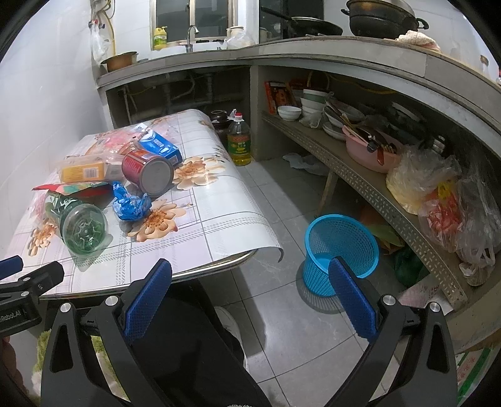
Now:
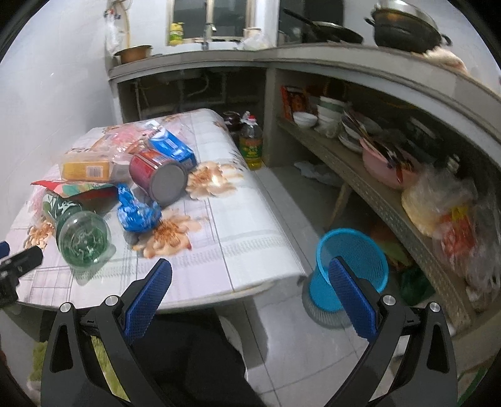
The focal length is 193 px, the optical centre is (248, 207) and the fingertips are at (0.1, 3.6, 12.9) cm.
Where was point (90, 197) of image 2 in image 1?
[88, 195]
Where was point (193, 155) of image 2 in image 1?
[178, 152]
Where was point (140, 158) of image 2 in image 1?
[131, 157]
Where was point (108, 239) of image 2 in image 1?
[105, 229]
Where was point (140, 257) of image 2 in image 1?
[133, 242]
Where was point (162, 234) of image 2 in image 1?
[152, 221]
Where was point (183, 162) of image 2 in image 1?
[169, 158]
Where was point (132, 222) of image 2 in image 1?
[126, 211]
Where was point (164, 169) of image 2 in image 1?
[152, 164]
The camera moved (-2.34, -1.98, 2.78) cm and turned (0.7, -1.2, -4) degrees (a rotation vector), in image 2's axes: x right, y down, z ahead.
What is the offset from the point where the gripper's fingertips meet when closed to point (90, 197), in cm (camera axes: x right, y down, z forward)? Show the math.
In image 1: (88, 195)
Lens distortion: too large to triangulate
Depth ≈ 20.2 cm
Right of the camera ≈ -21.9 cm
Down from the camera ≈ -1.3 cm
Offset = (right, down, depth) - fingertips = (-21.9, -1.3, 20.2) - (0.1, 3.6, 12.9) = (-22.0, -4.9, 7.3) cm
Is that point where the fingertips would close? no
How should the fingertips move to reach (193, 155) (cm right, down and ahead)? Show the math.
In image 1: (178, 152)
Lens distortion: small
Corrected for the turn = (178, 152) rotated by (-0.7, 1.2, 4) degrees = (187, 150)
Parallax in x = 187 - 193 = -6 px, too small to triangulate
Depth ≈ 31.0 cm
Right of the camera ≈ -9.3 cm
Down from the camera ≈ -8.7 cm
Offset = (right, down, depth) - fingertips = (-9.3, -8.7, 31.0) - (0.1, 3.6, 12.9) = (-9.4, -12.3, 18.1) cm
Is that point where the fingertips would close? no
